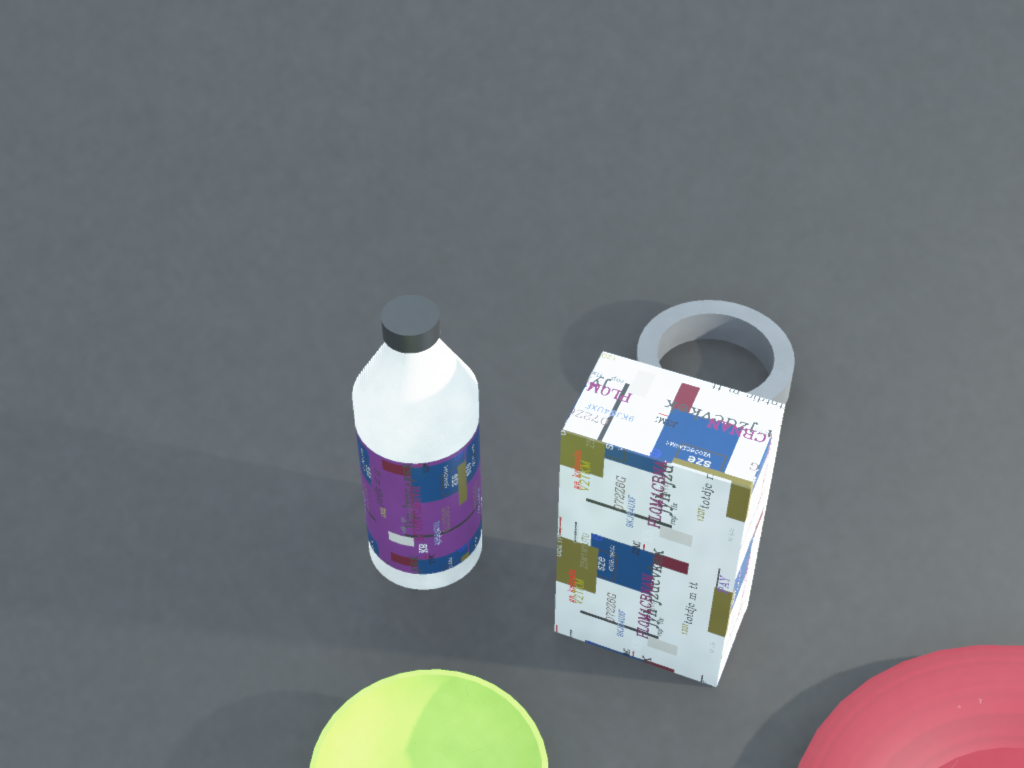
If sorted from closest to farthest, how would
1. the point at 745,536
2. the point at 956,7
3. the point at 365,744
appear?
the point at 745,536, the point at 365,744, the point at 956,7

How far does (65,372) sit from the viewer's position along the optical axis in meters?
1.033

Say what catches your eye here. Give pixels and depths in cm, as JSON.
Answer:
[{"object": "box", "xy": [661, 514], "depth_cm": 77.9}]

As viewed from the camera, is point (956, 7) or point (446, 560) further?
point (956, 7)

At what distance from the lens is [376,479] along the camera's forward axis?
85.1cm

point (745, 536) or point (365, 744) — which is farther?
point (365, 744)

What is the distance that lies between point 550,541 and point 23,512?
32.3cm

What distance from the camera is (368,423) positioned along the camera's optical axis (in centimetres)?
82.1

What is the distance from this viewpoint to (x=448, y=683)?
0.836 metres

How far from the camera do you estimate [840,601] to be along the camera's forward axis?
906mm

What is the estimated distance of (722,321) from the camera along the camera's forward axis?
104.0 cm

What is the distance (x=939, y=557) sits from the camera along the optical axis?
3.043 ft

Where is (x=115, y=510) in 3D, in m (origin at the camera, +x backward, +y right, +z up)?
(-0.953, -0.243, -0.078)

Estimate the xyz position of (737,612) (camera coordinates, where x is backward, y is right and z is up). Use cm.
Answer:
(-85.6, 12.4, -12.6)

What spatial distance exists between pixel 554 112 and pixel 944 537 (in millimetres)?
479

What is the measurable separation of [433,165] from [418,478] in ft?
1.334

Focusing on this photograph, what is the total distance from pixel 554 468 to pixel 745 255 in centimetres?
24.3

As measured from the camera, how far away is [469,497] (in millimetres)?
873
